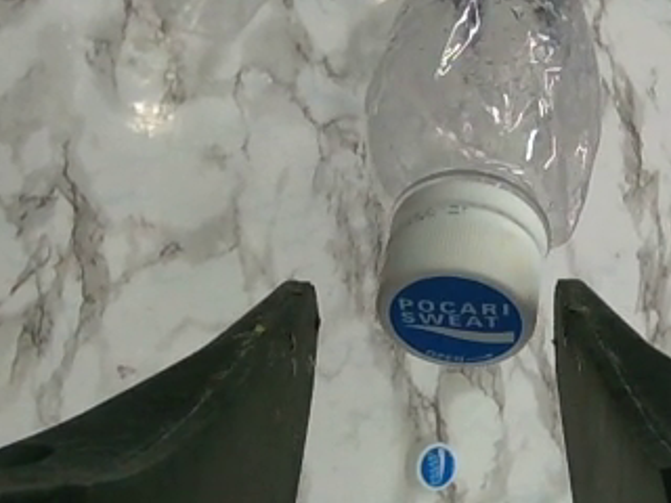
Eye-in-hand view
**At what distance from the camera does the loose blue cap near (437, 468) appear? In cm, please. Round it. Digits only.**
52

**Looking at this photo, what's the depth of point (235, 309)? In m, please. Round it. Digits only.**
0.50

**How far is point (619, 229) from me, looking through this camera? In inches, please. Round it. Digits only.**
24

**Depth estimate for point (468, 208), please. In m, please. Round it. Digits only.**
0.14

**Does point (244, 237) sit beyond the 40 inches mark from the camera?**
nope

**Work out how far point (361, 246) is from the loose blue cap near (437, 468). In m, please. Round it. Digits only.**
0.15

